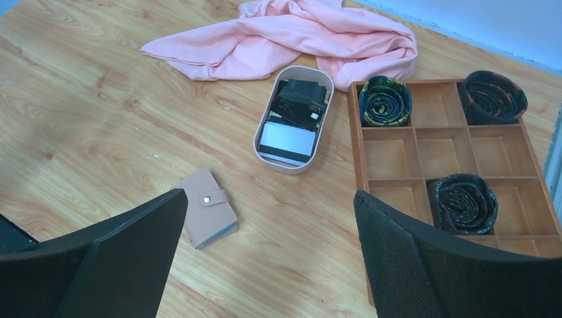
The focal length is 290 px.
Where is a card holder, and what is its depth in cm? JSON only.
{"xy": [211, 218], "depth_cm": 43.6}
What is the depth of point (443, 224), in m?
0.39
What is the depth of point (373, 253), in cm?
11.7
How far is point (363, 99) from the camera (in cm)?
45.5
